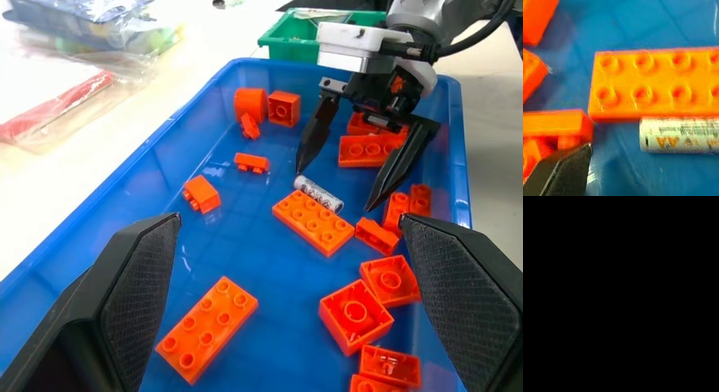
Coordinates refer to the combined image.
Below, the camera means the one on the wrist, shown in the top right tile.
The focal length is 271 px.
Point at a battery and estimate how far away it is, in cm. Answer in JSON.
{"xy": [703, 134], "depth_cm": 10.6}
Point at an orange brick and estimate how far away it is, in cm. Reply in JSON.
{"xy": [664, 82], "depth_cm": 11.7}
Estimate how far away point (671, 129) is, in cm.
10.9
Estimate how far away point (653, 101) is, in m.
0.115
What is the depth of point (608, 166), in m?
0.117
